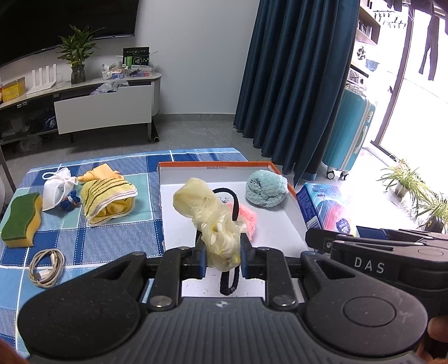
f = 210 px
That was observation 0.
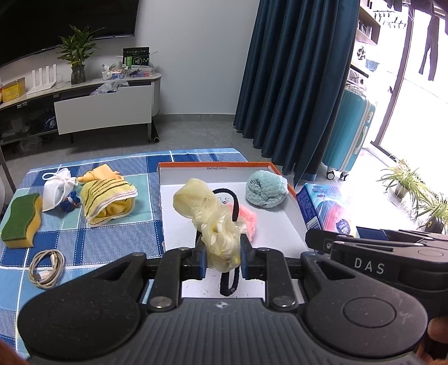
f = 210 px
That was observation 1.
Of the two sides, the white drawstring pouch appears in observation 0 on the left.
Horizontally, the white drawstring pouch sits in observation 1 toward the left.
